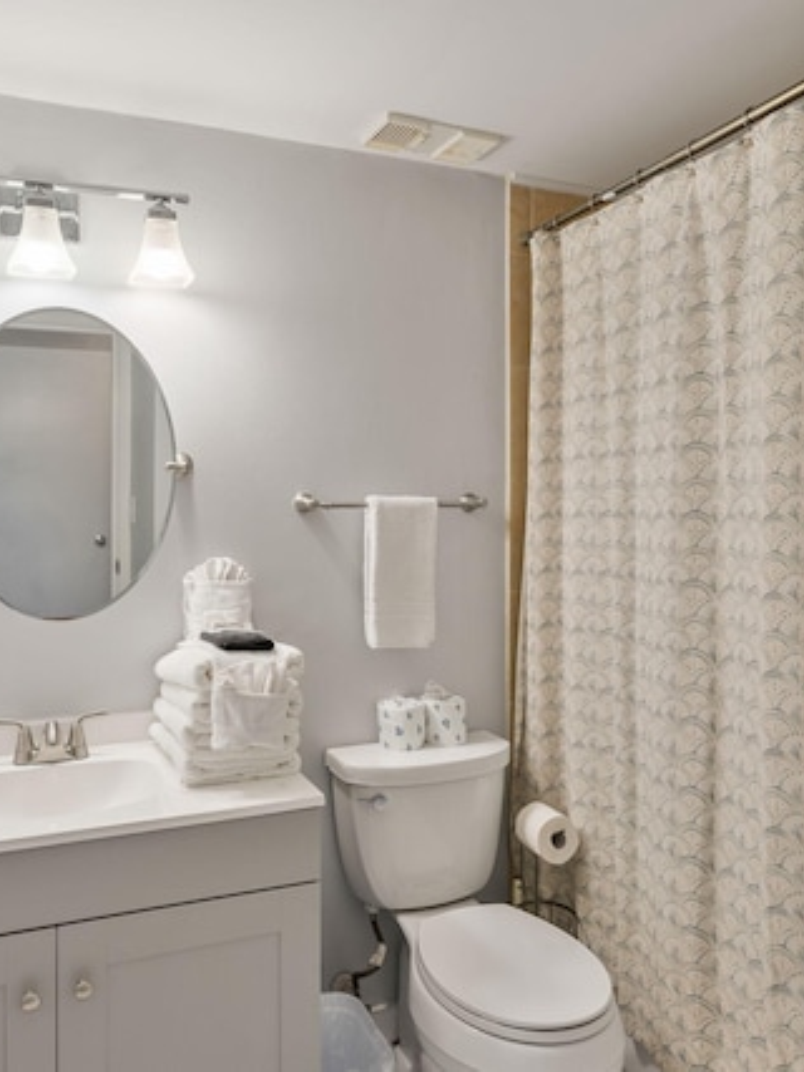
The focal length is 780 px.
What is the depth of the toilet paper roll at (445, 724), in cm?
204.3
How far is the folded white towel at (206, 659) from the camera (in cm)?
165.4
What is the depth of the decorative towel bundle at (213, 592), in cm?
187.3
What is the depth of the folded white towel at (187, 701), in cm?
161.1
